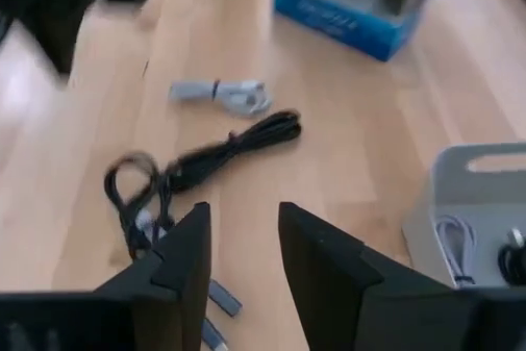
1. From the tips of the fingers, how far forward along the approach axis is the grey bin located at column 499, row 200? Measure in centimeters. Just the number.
14.9
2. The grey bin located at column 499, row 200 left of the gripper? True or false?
false
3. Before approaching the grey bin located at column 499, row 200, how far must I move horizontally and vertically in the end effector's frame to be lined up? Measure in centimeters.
right by 21.9; down by 6.8
